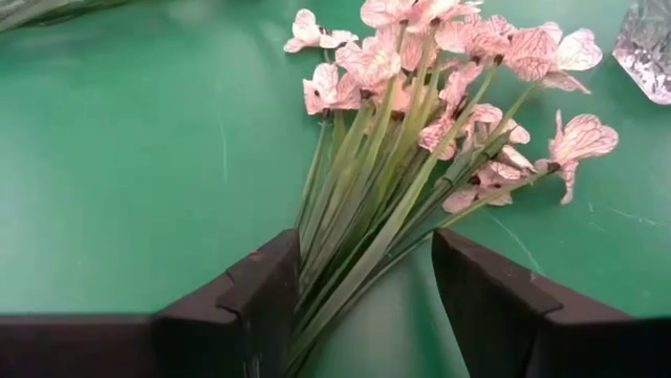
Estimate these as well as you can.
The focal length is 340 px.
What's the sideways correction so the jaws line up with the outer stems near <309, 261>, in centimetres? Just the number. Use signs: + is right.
-1.9

